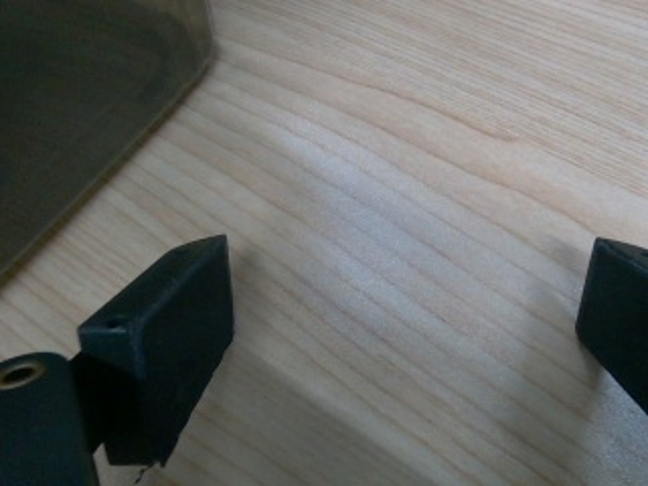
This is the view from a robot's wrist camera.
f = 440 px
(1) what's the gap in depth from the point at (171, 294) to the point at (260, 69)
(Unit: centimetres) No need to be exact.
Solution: 7
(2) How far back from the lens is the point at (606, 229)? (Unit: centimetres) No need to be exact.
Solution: 11
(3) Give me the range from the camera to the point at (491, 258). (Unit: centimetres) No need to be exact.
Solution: 11
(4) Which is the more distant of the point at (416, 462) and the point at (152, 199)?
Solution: point at (152, 199)
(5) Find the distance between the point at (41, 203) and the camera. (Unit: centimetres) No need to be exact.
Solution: 12
